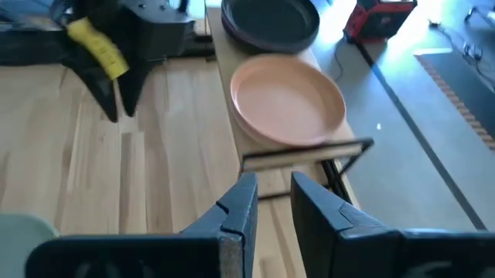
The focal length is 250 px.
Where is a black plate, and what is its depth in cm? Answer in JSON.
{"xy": [271, 25], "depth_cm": 48.7}
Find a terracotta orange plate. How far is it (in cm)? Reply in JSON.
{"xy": [288, 100], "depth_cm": 43.9}
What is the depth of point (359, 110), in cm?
182.8
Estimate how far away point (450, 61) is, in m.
2.342
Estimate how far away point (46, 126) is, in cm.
50.2
